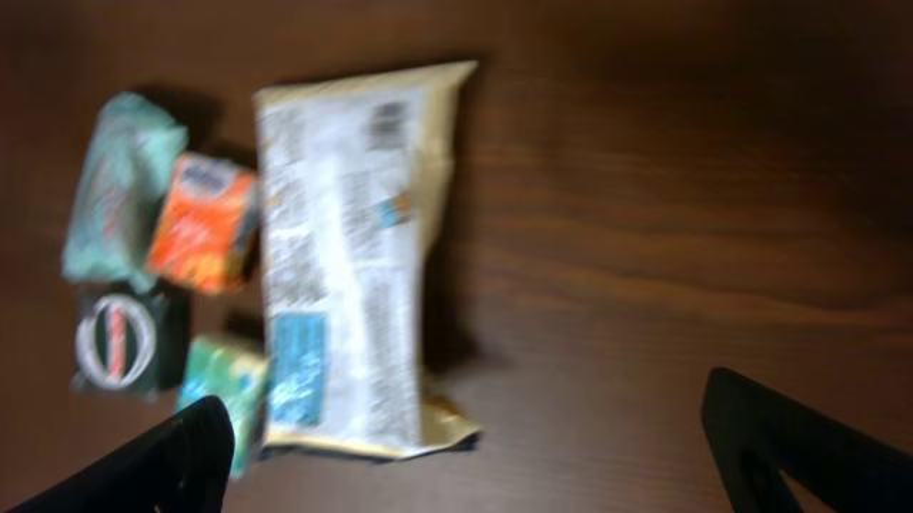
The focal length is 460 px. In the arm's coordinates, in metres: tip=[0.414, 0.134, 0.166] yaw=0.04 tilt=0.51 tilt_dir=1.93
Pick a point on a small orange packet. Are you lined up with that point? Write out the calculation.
Small orange packet: pixel (210, 211)
Spot straight below the gripper: (506, 330)
Offset right in the picture: about -0.167 m
Offset up in the picture: about 0.068 m
Picture right, in the arm's axes = (cos(yaw), sin(yaw)) = (cos(0.04), sin(0.04)) = (0.999, 0.040)
Picture up, in the arm's axes = (-sin(yaw), cos(yaw)) = (-0.040, 0.999)
Move = offset right * picture right + offset up * picture up = -0.167 * (0.999, 0.040) + 0.068 * (-0.040, 0.999) = (-0.170, 0.061) m
Goal = tip + move = (0.414, 0.134) + (-0.170, 0.061) = (0.244, 0.195) m
Distance to move = sqrt((-0.170)^2 + 0.061^2) = 0.181 m
Lined up (within 0.02 m)? 0.181 >= 0.02, so no
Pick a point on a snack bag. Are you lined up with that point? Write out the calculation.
Snack bag: pixel (226, 365)
Spot straight below the gripper: (506, 330)
Offset right in the picture: about -0.160 m
Offset up in the picture: about -0.021 m
Picture right, in the arm's axes = (cos(yaw), sin(yaw)) = (cos(0.04), sin(0.04)) = (0.999, 0.040)
Picture up, in the arm's axes = (-sin(yaw), cos(yaw)) = (-0.040, 0.999)
Move = offset right * picture right + offset up * picture up = -0.160 * (0.999, 0.040) + (-0.021) * (-0.040, 0.999) = (-0.159, -0.027) m
Goal = tip + move = (0.414, 0.134) + (-0.159, -0.027) = (0.255, 0.107) m
Distance to move = sqrt((-0.159)^2 + (-0.027)^2) = 0.161 m
Lined up (within 0.02 m)? 0.161 >= 0.02, so no
